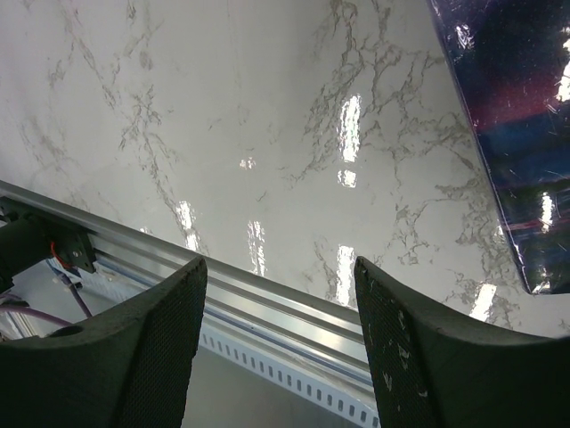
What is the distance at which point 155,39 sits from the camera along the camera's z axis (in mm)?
235

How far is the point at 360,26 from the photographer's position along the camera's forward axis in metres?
0.169

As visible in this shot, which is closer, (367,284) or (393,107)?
(367,284)

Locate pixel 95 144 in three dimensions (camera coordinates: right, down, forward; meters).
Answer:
(-0.178, -0.066, 0.329)

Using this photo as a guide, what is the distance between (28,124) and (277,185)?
12.43 inches

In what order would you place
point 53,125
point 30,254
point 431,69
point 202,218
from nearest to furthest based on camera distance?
1. point 431,69
2. point 202,218
3. point 53,125
4. point 30,254

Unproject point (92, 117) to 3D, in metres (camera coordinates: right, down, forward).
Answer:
(-0.172, -0.088, 0.311)

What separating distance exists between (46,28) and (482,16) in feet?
1.062

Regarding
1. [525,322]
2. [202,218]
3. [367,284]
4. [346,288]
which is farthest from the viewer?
[202,218]

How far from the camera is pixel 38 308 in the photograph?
0.699 m

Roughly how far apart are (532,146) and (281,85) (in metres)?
0.130

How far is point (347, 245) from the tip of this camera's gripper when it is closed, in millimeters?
97

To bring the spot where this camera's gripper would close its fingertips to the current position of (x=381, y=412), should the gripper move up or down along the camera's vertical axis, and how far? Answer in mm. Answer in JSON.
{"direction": "down", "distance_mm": 41}

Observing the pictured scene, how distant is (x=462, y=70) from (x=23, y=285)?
2.671 feet

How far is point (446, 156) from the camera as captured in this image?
0.177 m

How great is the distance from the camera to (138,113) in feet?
0.912

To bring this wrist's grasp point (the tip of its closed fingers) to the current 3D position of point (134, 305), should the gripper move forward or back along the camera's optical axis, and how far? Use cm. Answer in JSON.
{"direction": "back", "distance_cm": 5.6}

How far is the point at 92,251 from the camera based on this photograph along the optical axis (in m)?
0.439

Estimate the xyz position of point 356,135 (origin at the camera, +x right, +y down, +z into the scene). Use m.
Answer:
(0.041, -0.045, 0.196)

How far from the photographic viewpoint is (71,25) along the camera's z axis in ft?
0.886

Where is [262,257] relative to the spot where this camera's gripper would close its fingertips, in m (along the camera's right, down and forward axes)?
(-0.015, 0.014, 0.136)

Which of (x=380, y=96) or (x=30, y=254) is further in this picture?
(x=30, y=254)

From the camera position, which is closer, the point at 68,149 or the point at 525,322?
the point at 525,322

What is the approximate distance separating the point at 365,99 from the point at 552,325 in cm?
16.1

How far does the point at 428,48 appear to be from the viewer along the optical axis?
0.520 feet

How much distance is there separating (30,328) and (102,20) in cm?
83.3

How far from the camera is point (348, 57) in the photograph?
0.178 metres
